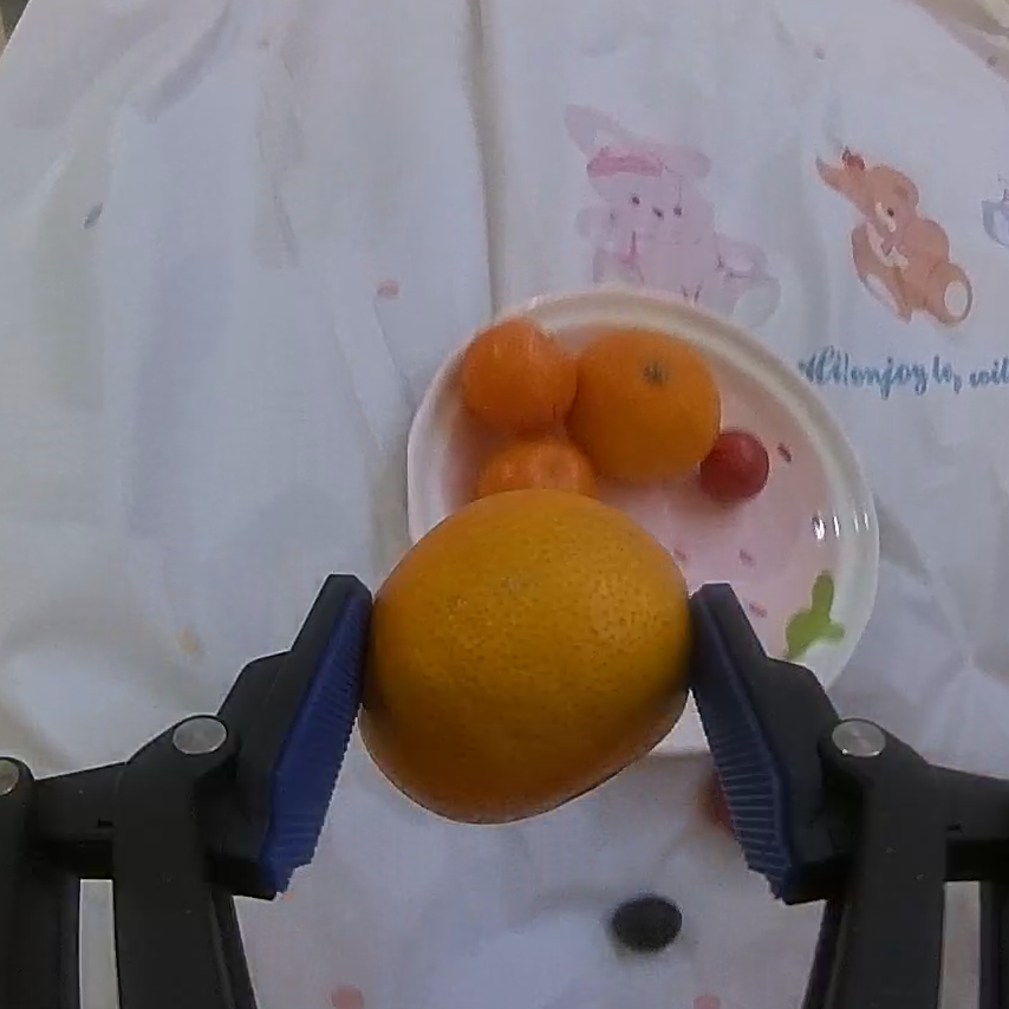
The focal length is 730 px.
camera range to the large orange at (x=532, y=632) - 0.098 metres
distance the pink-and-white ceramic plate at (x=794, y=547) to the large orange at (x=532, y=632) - 0.232 metres
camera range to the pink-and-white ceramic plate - 0.298 metres
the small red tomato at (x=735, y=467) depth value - 0.291 metres
